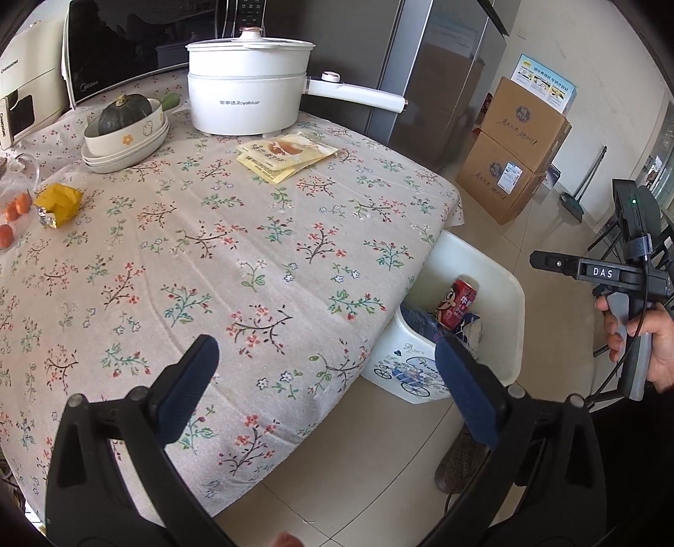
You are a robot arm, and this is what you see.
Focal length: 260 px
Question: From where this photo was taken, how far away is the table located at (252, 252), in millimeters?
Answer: Approximately 253 millimeters.

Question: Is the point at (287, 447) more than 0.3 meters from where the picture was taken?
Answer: No.

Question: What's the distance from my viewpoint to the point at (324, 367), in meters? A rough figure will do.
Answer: It's about 0.19 meters away.

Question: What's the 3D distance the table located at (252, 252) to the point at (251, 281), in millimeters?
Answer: Close to 34 millimeters.

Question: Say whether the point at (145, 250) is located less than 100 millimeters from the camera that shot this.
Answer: No.

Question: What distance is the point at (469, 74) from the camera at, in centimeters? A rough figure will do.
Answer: Approximately 61 centimeters.

